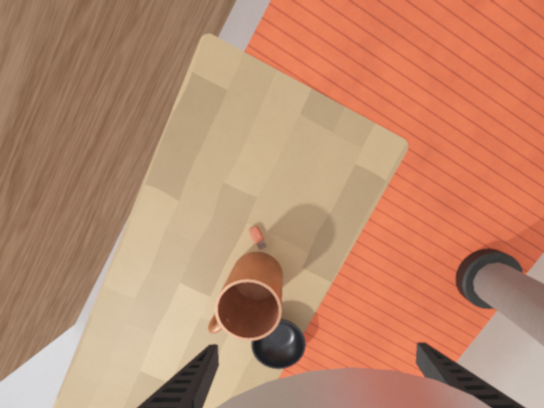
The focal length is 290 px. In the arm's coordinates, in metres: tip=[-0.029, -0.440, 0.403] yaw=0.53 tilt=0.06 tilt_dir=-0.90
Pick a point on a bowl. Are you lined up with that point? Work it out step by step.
Bowl: pixel (280, 346)
Where the gripper would land: (297, 215)
Gap right in the image ≈ -0.029 m
Gap up in the image ≈ -0.211 m
Image right, in the arm's axes = (cos(yaw), sin(yaw)) = (cos(0.53), sin(0.53)) = (0.863, 0.506)
Image up, in the arm's axes = (-sin(yaw), cos(yaw)) = (-0.506, 0.863)
Move = gap right × image right + gap up × image up = -0.029 × (0.863, 0.506) + (-0.211) × (-0.506, 0.863) = (0.082, -0.197) m
Goal = tip + move = (-0.029, -0.440) + (0.082, -0.197) = (0.053, -0.637) m
Distance to move = √(0.082² + (-0.197)²) = 0.213 m
Lined up (within 0.02 m)? 0.213 ≥ 0.02, so no
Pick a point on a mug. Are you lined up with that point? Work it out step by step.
Mug: pixel (249, 300)
Where the gripper would land: (297, 215)
Gap right in the image ≈ -0.073 m
Gap up in the image ≈ -0.127 m
Image right, in the arm's axes = (cos(yaw), sin(yaw)) = (cos(0.53), sin(0.53)) = (0.863, 0.506)
Image up, in the arm's axes = (-sin(yaw), cos(yaw)) = (-0.506, 0.863)
Move = gap right × image right + gap up × image up = -0.073 × (0.863, 0.506) + (-0.127) × (-0.506, 0.863) = (0.001, -0.147) m
Goal = tip + move = (-0.029, -0.440) + (0.001, -0.147) = (-0.028, -0.587) m
Distance to move = √(0.001² + (-0.147)²) = 0.147 m
Lined up (within 0.02 m)? 0.147 ≥ 0.02, so no
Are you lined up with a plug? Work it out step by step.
Plug: pixel (257, 237)
Where the gripper would land: (297, 215)
Gap right in the image ≈ -0.058 m
Gap up in the image ≈ -0.030 m
Image right, in the arm's axes = (cos(yaw), sin(yaw)) = (cos(0.53), sin(0.53)) = (0.863, 0.506)
Image up, in the arm's axes = (-sin(yaw), cos(yaw)) = (-0.506, 0.863)
Move = gap right × image right + gap up × image up = -0.058 × (0.863, 0.506) + (-0.030) × (-0.506, 0.863) = (-0.035, -0.055) m
Goal = tip + move = (-0.029, -0.440) + (-0.035, -0.055) = (-0.064, -0.495) m
Distance to move = √((-0.035)² + (-0.055)²) = 0.065 m
Lined up (within 0.02 m)? 0.065 ≥ 0.02, so no
